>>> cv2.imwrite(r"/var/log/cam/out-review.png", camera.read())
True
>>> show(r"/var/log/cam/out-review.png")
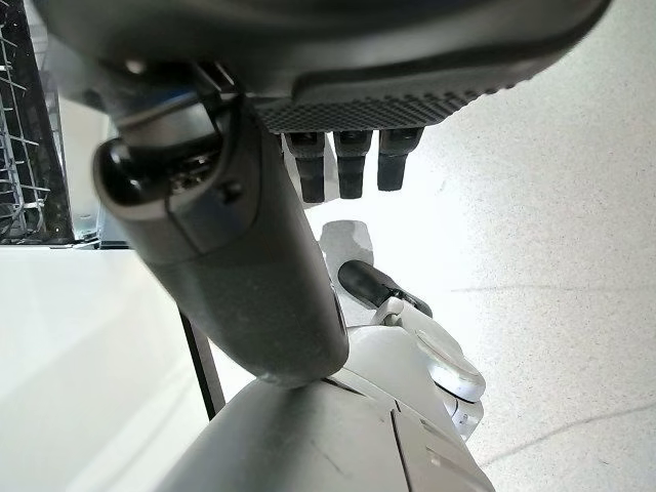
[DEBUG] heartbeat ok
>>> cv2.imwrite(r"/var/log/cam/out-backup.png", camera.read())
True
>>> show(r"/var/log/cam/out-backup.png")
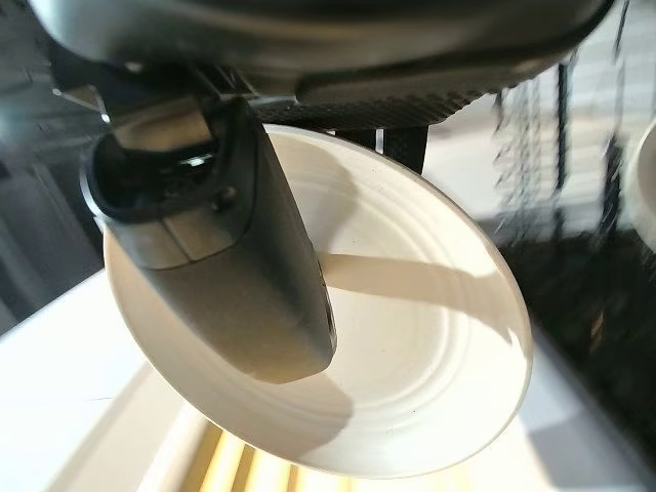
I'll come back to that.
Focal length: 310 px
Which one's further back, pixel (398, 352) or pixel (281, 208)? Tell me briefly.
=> Comparing how far pixel (398, 352) and pixel (281, 208) are from the camera, the farther is pixel (398, 352).
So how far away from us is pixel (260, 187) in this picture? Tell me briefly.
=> The distance from the camera to pixel (260, 187) is 6.2 centimetres.
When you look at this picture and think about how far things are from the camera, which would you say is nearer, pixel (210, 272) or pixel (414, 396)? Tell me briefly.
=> Of pixel (414, 396) and pixel (210, 272), the one nearer the lens is pixel (210, 272).
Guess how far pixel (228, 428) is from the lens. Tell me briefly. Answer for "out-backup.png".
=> Along the camera's viewing axis, pixel (228, 428) is 18.8 centimetres out.
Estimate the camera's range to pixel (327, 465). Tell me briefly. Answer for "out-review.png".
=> The camera is separated from pixel (327, 465) by 7.1 centimetres.
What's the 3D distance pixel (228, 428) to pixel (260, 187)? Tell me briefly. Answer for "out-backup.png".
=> The distance from pixel (228, 428) to pixel (260, 187) is 17.9 centimetres.
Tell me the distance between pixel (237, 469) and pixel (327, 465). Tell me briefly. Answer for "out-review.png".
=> distance from pixel (237, 469) to pixel (327, 465) is roughly 2.1 centimetres
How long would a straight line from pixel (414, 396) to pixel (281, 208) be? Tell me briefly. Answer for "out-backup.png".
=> A straight line from pixel (414, 396) to pixel (281, 208) would be 13.9 centimetres long.
